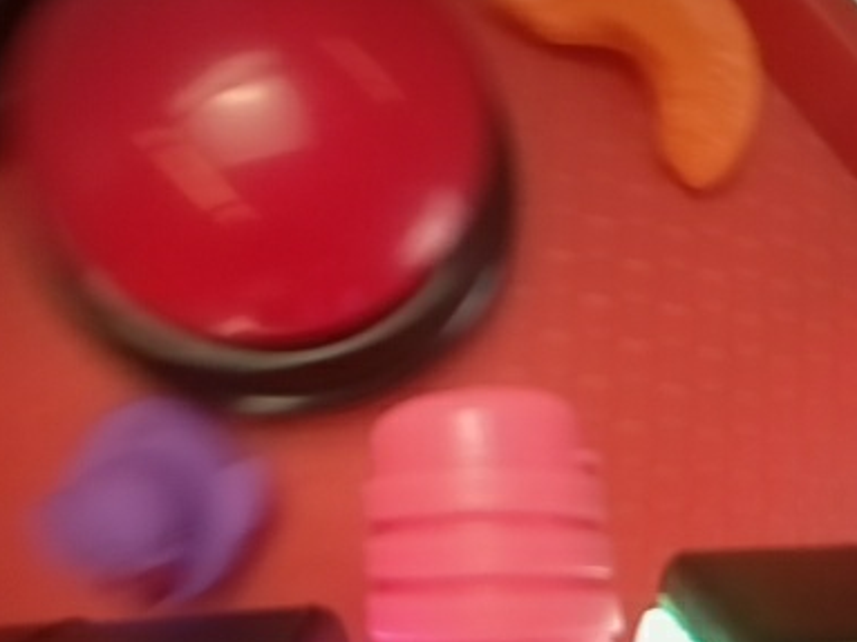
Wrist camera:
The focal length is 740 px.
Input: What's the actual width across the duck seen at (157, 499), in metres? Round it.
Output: Around 0.03 m, I'd say.
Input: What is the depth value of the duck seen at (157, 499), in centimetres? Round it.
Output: I'd estimate 11 cm.
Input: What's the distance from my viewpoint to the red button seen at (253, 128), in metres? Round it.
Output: The red button seen at (253, 128) sits about 0.11 m away.
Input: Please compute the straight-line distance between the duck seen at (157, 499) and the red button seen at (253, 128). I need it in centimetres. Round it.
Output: Around 6 cm.
